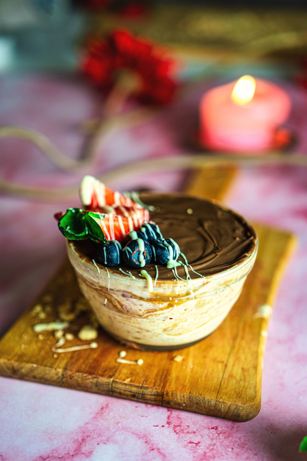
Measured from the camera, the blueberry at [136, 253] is 321 millimetres away.
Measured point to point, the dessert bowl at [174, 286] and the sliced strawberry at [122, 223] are 48 millimetres apart.
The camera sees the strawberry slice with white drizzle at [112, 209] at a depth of 353 millimetres.
